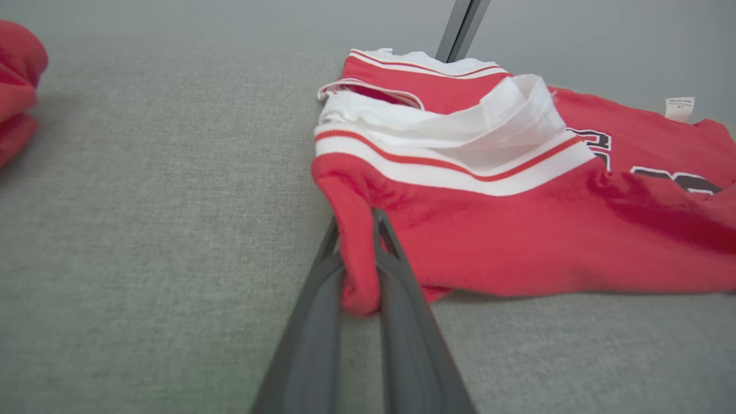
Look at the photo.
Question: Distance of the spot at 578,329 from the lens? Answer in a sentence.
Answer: Looking through the camera, the spot at 578,329 is about 11.8 centimetres away.

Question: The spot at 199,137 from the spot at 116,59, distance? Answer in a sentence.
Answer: The spot at 199,137 and the spot at 116,59 sit about 12.7 centimetres from each other.

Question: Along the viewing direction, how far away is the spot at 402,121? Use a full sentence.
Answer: The distance from the camera to the spot at 402,121 comes out to 15.2 centimetres.

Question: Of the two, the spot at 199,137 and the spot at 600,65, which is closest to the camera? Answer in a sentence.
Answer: Between the spot at 199,137 and the spot at 600,65, the one that comes first in depth is the spot at 199,137.

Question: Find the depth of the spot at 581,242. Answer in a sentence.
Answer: Measured from the camera, the spot at 581,242 is 13.7 centimetres away.

